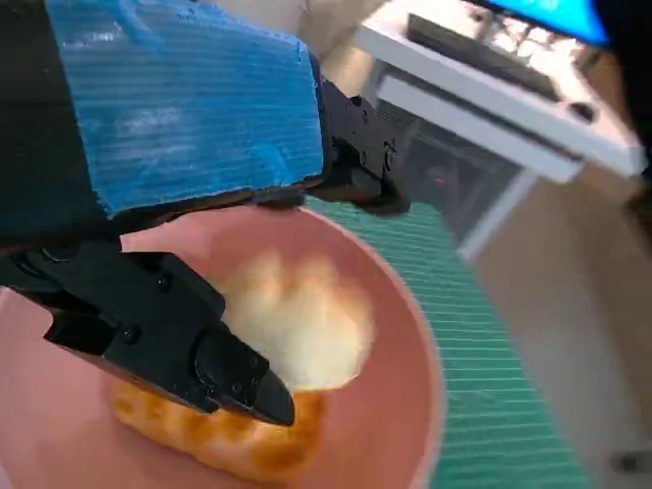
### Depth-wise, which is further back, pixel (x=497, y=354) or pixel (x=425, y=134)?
pixel (x=425, y=134)

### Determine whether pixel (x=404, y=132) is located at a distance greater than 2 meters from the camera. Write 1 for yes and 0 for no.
0

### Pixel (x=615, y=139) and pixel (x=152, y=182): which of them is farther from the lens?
pixel (x=615, y=139)

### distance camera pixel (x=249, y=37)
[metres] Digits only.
0.067

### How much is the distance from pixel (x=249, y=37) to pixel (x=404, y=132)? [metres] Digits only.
1.082

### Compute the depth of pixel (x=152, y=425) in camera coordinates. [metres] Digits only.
0.179

